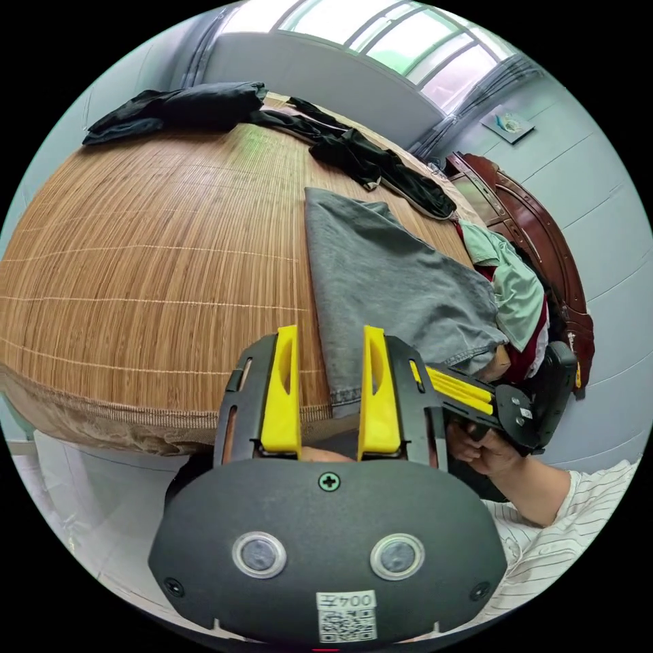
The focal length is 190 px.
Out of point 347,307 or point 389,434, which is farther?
point 347,307

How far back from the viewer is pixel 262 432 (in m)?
0.064

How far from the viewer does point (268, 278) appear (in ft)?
0.778

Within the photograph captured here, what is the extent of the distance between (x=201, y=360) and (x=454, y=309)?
48.6 centimetres

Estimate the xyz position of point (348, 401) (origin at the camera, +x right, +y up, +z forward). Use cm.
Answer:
(2.3, -7.5, 20.3)

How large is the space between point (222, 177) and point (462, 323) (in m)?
0.613

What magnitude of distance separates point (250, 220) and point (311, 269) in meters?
0.128

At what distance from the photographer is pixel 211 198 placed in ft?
0.779

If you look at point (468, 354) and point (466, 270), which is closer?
point (468, 354)

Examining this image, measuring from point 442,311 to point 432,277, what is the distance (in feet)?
0.309

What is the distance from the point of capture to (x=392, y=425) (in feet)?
0.219

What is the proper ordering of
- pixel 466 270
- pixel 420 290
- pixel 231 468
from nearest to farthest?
pixel 231 468
pixel 420 290
pixel 466 270

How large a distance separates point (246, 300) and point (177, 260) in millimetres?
112

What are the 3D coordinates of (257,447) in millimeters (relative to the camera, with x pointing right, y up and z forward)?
(-26, -42, 61)

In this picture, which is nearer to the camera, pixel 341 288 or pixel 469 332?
pixel 341 288

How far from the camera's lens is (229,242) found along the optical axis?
229 millimetres

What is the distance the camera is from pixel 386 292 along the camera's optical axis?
0.322 m

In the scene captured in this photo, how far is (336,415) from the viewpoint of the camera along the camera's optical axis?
0.197 meters

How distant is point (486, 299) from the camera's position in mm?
480

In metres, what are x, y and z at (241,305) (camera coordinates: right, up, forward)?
(-0.101, 0.032, 0.211)

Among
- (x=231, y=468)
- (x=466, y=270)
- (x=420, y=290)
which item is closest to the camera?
(x=231, y=468)

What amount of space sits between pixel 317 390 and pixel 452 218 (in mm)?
1185

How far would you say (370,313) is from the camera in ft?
0.918
